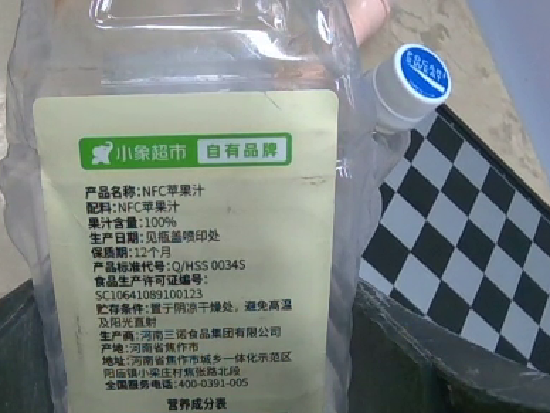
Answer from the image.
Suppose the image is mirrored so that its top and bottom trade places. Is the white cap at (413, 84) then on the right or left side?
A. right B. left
A. right
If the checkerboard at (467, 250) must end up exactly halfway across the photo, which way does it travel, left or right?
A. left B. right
A. left
